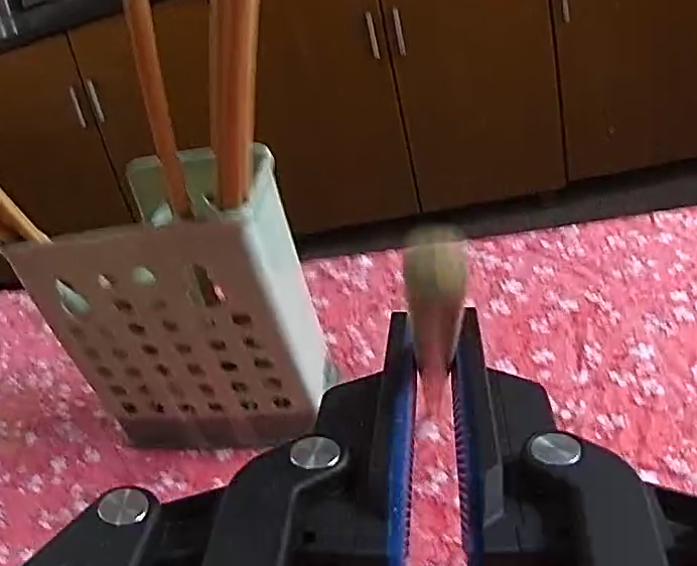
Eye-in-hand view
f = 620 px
### The holder at (184, 327) is how far from the camera, in centimetres? Roughly is fine.
The depth of the holder at (184, 327) is 27 centimeters.

### The surface at (56, 418) is how far from the camera, in centimetres? Roughly is fine.
The depth of the surface at (56, 418) is 37 centimeters.

### The surface at (272, 32) is how far from the camera, in centimetres? Roughly is fine.
The depth of the surface at (272, 32) is 128 centimeters.

### The surface at (213, 375) is how far from the camera, in centimetres? Roughly is fine.
The depth of the surface at (213, 375) is 29 centimeters.

